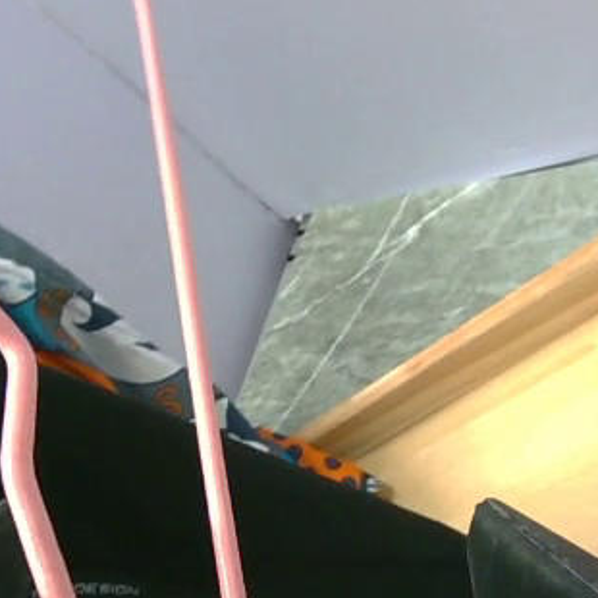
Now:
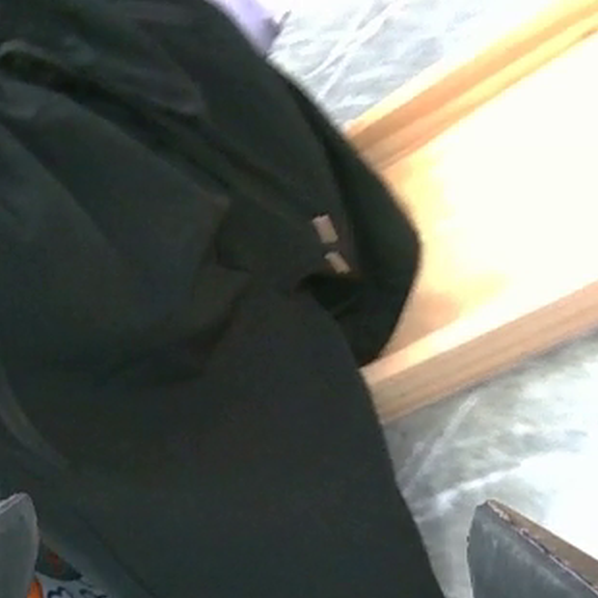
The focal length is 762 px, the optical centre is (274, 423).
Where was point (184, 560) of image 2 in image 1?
out of view
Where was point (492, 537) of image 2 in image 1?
on the gripper
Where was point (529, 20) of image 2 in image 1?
out of view
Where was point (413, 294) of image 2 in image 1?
hidden
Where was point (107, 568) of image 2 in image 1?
out of view
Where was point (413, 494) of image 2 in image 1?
out of view
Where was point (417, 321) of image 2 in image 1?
out of view
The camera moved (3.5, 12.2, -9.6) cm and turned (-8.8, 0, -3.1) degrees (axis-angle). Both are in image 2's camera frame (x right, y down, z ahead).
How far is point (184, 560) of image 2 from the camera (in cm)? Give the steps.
Match in image 1: out of view, so can't triangulate
Depth ≈ 35.0 cm
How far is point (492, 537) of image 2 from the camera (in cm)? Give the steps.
Match in image 1: it moves with the camera, so can't triangulate
Depth ≈ 13.3 cm
